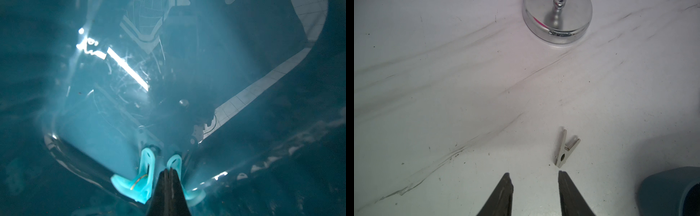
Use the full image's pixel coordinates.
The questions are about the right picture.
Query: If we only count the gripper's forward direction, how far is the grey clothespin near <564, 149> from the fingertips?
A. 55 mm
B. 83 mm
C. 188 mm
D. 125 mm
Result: B
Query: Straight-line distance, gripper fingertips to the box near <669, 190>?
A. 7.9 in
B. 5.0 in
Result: A
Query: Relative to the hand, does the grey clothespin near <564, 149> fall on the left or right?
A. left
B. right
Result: B
